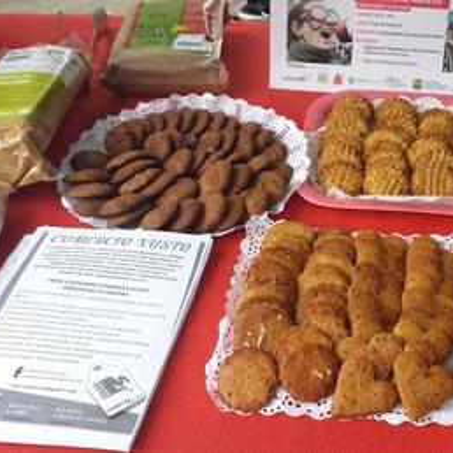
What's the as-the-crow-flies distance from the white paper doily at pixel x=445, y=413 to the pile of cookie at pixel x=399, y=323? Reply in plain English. Roughly 0.4 ft.
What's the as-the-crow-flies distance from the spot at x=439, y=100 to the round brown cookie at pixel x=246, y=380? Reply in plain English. Roughly 1.8 ft.
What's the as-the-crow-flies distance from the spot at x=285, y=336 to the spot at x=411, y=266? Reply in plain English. Roughly 0.6 ft.
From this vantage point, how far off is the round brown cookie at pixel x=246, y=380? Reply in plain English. Its depth is about 3.8 ft.
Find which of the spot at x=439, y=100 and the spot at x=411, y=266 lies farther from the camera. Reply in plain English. The farther one is the spot at x=439, y=100.
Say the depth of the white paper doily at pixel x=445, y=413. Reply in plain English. I'd say 3.8 ft.
